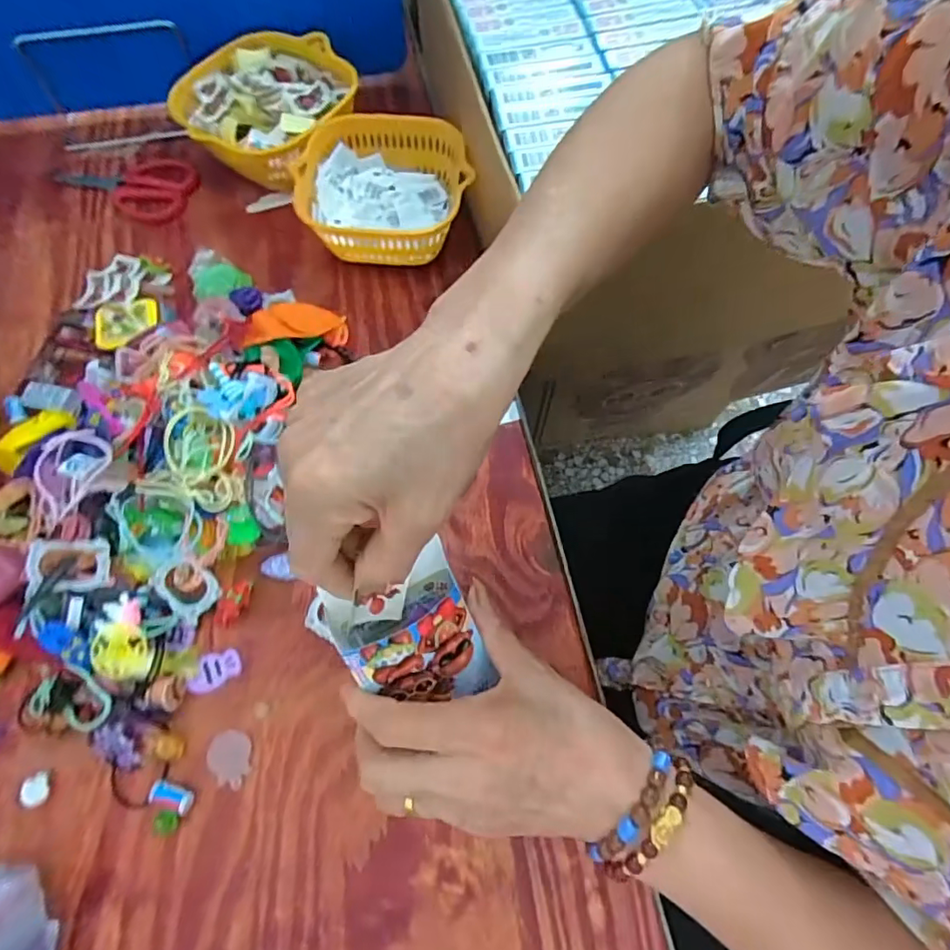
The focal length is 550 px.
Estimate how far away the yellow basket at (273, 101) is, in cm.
51.6
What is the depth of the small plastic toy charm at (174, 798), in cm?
32.8
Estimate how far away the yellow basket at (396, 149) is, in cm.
47.9
